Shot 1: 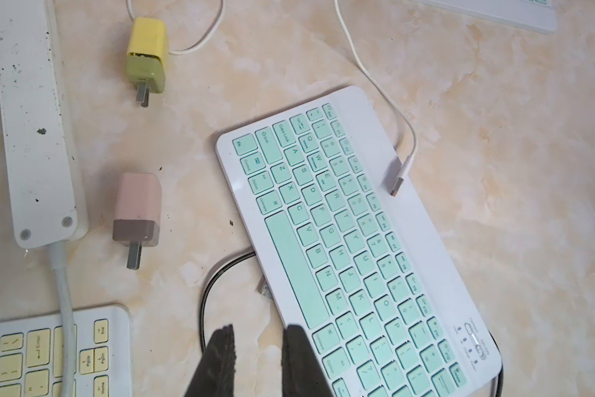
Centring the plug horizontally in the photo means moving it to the right.
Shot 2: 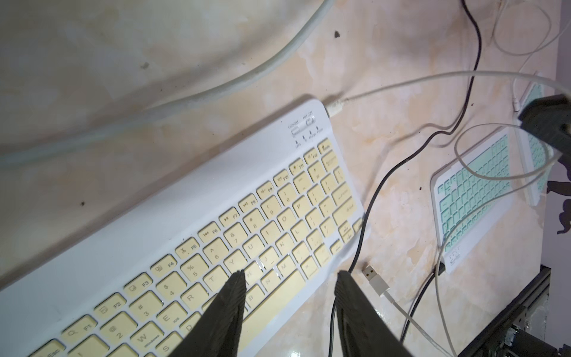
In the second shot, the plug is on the right.
